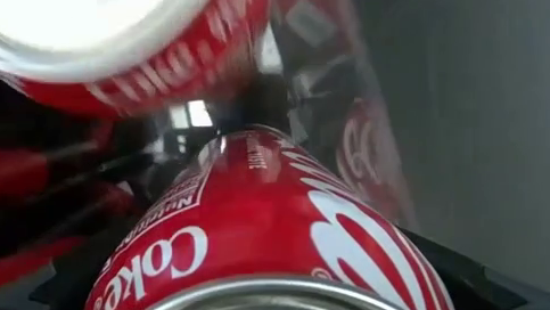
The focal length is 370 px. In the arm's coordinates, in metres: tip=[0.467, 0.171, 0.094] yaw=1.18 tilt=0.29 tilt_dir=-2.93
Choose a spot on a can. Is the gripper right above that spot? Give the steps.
Can: pixel (264, 278)
Where the gripper would land: (255, 236)
Error right in the picture ≈ 0.005 m
Error up in the picture ≈ 0.011 m, after correcting for the viewing angle (in raw pixels, the point is below the landing spot)
Picture right, in the arm's axes = (cos(yaw), sin(yaw)) = (cos(1.18), sin(1.18)) = (0.381, 0.925)
Picture up, in the arm's axes = (-sin(yaw), cos(yaw)) = (-0.925, 0.381)
Move = error right × picture right + error up × picture up = 0.005 × (0.381, 0.925) + 0.011 × (-0.925, 0.381) = (-0.008, 0.009) m
New position = tip + move = (0.467, 0.171) + (-0.008, 0.009) = (0.459, 0.180) m
Length of the move = √((-0.008)² + 0.009²) = 0.012 m
Lined up (within 0.02 m)? 0.012 < 0.02, so yes
